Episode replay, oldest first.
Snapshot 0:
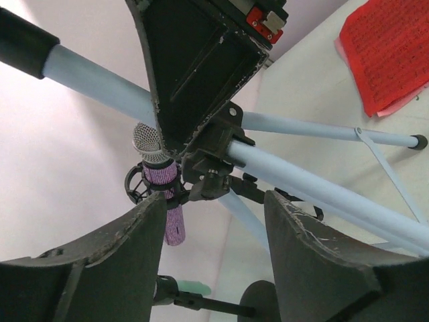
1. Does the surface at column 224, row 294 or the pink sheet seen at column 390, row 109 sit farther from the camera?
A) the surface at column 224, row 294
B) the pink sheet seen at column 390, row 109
A)
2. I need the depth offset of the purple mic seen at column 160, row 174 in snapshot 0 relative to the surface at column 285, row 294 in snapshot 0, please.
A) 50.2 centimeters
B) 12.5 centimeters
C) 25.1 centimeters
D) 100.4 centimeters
C)
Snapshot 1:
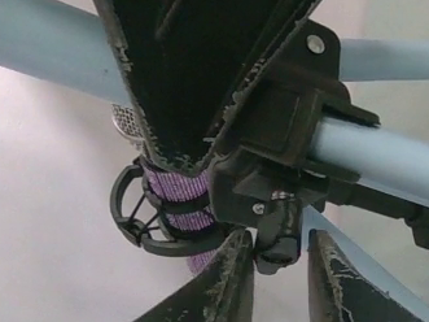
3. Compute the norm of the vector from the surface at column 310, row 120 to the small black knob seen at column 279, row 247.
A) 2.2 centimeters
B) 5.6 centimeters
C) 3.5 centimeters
C)
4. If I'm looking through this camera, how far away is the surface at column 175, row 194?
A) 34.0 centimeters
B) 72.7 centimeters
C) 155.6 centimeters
A)
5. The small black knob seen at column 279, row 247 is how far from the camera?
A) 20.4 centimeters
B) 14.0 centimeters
B)
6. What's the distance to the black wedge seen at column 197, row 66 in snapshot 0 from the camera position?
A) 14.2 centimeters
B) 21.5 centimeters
A)
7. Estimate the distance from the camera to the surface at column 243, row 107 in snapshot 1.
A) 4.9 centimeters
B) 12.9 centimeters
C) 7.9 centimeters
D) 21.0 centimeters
B)
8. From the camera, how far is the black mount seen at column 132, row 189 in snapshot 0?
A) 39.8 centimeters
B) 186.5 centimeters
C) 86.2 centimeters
A)
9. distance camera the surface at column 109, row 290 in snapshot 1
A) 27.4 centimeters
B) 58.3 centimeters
B)
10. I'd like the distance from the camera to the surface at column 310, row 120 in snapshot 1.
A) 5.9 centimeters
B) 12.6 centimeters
B)
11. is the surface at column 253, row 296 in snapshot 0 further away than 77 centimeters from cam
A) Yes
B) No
B)
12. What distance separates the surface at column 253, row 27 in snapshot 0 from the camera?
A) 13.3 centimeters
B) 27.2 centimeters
A)
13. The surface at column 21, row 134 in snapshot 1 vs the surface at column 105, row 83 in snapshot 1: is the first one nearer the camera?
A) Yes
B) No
B)
